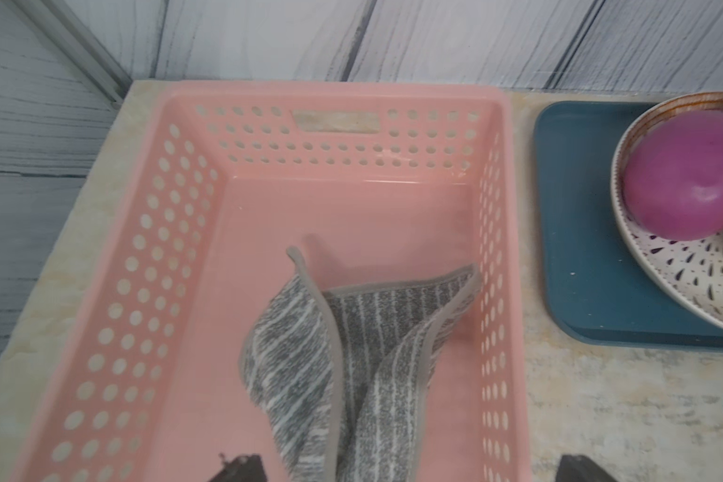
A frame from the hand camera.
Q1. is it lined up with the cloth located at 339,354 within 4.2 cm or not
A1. No

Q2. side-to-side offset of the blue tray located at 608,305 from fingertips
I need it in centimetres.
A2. Right by 16.4 cm

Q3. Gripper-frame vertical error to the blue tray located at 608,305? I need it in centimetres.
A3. Down by 4.1 cm

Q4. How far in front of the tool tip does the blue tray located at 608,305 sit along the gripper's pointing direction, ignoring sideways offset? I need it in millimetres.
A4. 146 mm

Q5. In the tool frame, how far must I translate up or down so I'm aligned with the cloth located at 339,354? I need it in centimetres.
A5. Down by 4.1 cm

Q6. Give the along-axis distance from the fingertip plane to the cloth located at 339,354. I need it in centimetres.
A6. 9.3 cm

